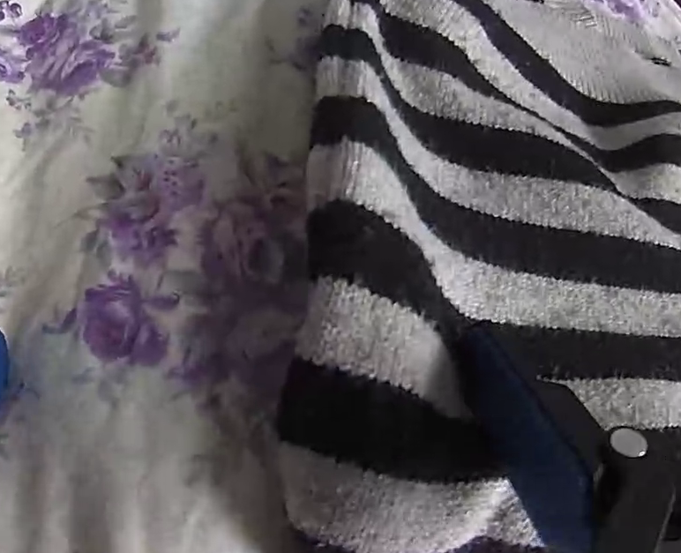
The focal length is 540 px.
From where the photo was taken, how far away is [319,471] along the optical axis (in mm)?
93

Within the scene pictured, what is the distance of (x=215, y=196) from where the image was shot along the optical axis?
124 mm

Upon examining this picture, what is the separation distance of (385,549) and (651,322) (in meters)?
0.10

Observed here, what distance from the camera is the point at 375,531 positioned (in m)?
0.09

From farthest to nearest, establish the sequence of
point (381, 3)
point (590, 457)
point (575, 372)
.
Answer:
point (381, 3) > point (575, 372) > point (590, 457)

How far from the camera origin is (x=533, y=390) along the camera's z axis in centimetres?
9.4

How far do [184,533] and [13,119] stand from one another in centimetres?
11.1

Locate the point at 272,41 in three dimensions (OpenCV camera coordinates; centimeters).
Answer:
(-1.9, -7.1, 15.3)

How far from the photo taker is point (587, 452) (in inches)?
3.14

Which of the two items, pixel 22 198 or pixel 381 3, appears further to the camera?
pixel 381 3

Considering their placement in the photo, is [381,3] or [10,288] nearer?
[10,288]

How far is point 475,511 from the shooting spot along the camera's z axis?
0.321 feet

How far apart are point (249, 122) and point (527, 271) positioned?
83mm

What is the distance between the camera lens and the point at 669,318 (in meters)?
0.14

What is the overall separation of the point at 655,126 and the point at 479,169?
0.339 ft

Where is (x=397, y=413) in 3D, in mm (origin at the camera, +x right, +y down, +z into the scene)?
(11, 25, 97)

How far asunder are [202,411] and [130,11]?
0.12 metres

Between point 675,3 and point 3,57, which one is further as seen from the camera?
point 675,3

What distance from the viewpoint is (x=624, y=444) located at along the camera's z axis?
0.08 metres

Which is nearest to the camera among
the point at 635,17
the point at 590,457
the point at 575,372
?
the point at 590,457

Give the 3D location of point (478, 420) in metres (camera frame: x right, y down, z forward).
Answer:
(0.029, 0.030, 0.106)

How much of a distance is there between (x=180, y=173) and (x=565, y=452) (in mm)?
102

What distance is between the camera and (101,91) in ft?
0.42
